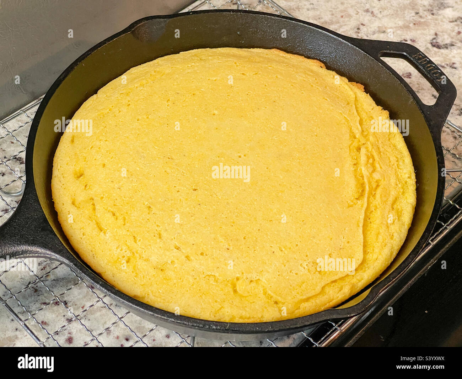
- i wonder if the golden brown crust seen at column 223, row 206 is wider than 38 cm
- No
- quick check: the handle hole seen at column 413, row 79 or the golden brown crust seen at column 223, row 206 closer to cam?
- The golden brown crust
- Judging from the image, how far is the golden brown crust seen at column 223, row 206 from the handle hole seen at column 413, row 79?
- Roughly 21.8 cm
